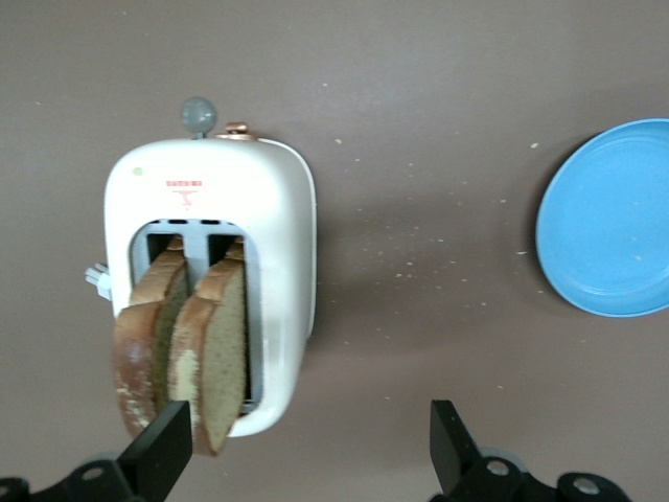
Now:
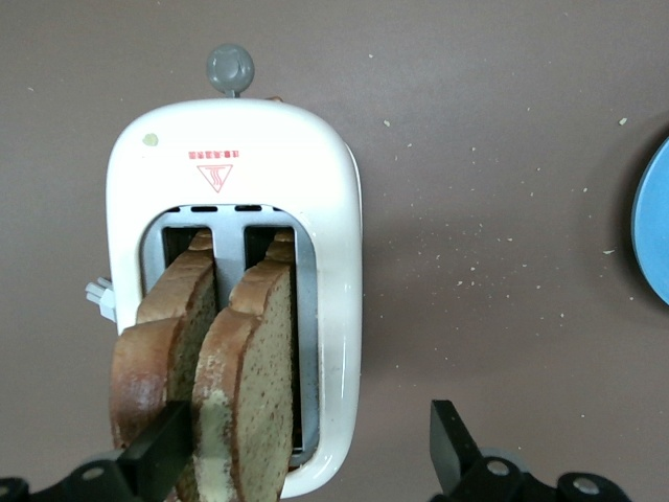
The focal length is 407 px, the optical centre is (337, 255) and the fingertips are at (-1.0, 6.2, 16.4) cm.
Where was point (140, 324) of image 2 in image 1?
[132, 306]
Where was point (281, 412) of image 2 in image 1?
[233, 371]
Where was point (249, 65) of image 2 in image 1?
[212, 112]
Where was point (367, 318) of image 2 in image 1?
[321, 302]
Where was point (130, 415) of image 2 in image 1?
[126, 365]
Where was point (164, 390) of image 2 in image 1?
[149, 349]
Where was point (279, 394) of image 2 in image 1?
[231, 357]
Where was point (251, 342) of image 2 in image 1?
[211, 319]
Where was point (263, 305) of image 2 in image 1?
[220, 294]
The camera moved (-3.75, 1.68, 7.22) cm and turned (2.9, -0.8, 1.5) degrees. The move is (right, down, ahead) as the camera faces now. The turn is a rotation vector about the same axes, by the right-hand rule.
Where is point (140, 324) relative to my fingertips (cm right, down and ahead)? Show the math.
Match in image 1: (132, 306)
Lens distortion: small
Without the rotation = (132, 306) rotated by (-2.9, 0.8, -1.5) degrees = (139, 332)
Parallax in y = 332 − 324 = 8 px, too small to triangulate
Estimated depth ≈ 16.5 cm
Right of the camera = (x − centre x) × depth ÷ focal length = (140 − 337) × 16.5 ÷ 407 = -8.0 cm
Down from the camera = (y − centre y) × depth ÷ focal length = (324 − 255) × 16.5 ÷ 407 = 2.8 cm
Offset = (right, down, depth) − fingertips = (-8.0, 2.8, 16.5) − (-1.0, 6.2, 16.4) = (-7.0, -3.4, 0.1) cm
Between the fingers? no
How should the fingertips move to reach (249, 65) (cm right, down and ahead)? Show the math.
Match in image 1: (212, 112)
Lens distortion: small
Without the rotation = (212, 112) rotated by (-2.9, 0.8, -1.5) degrees = (217, 138)
Parallax in y = 138 − 65 = 73 px
Pixels from centre = 138 − 255 = -117 px
Depth = (focal length × move down − pixels from centre × move ahead) ÷ parallax = (407 × 1.68 − (-117) × 7.22) ÷ 73 = (683.76 − (-844.74)) ÷ 73 = 1528.5 ÷ 73 = 20.9 cm
Right of the camera = (x − centre x) × depth ÷ focal length = (249 − 337) × 20.9 ÷ 407 = -4.5 cm
Down from the camera = (y − centre y) × depth ÷ focal length = (65 − 255) × 20.9 ÷ 407 = -9.8 cm
Offset = (right, down, depth) − fingertips = (-4.5, -9.8, 20.9) − (-1.0, 6.2, 16.4) = (-3.5, -16.0, 4.5) cm
Between the fingers? no
